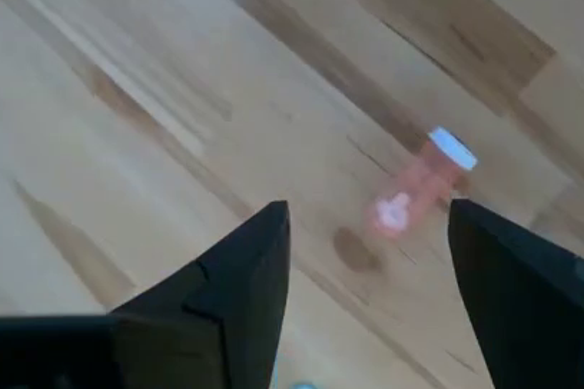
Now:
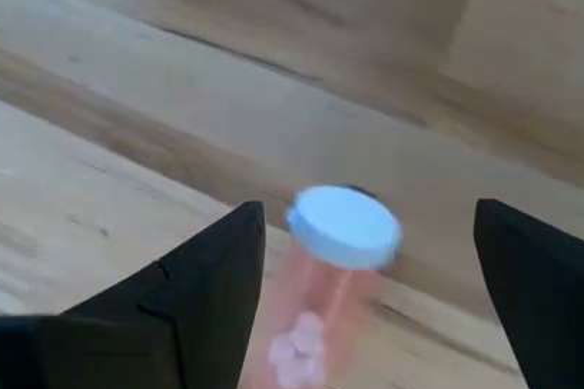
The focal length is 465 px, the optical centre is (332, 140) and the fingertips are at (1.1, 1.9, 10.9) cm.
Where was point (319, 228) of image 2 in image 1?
[435, 143]
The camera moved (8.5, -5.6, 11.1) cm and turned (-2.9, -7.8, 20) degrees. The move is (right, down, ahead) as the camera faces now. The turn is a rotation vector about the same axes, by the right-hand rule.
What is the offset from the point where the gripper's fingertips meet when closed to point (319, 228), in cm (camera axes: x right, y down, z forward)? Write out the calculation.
Match in image 1: (435, 143)
Lens distortion: small
Without the rotation = (435, 143) rotated by (2.9, 7.8, -20) degrees = (493, 71)
Disparity in x = 493 - 319 = 174 px
Pixels from centre = 493 - 332 = 161 px
Depth = (focal length * move right - pixels from centre * move ahead) / disparity = (465 * 8.5 - 161 * 11.1) / 174 = (3952.5 - 1787.1) / 174 = 2165.4 / 174 = 12.4 cm
Right of the camera = (x - centre x) * depth / focal length = (319 - 332) * 12.4 / 465 = -0.3 cm
Down from the camera = (y - centre y) * depth / focal length = (228 - 140) * 12.4 / 465 = 2.3 cm
From the fingertips = (right, down, depth) - fingertips = (-0.3, 2.3, 12.4) - (1.1, 1.9, 10.9) = (-1.4, 0.4, 1.5) cm
Between the fingers? maybe
